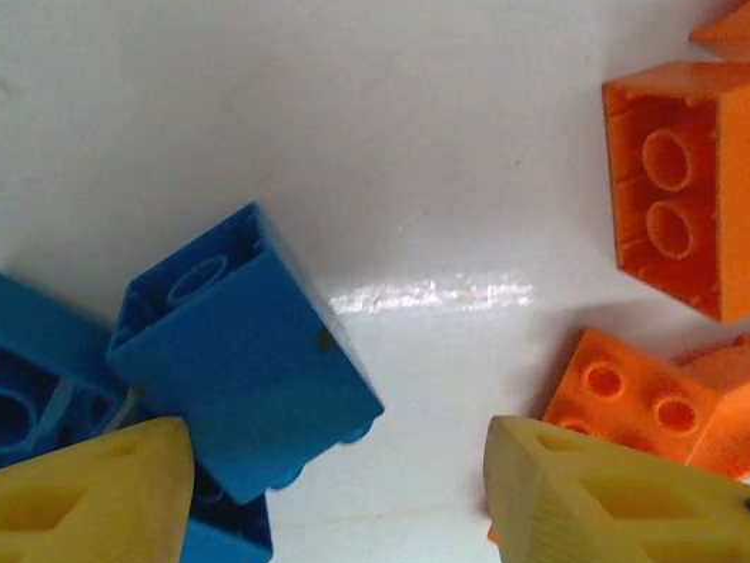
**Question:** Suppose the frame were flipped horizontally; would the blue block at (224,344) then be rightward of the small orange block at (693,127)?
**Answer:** yes

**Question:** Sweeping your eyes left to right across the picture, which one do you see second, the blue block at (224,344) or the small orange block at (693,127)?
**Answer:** the small orange block

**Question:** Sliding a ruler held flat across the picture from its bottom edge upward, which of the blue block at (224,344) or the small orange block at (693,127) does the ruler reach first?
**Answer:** the blue block

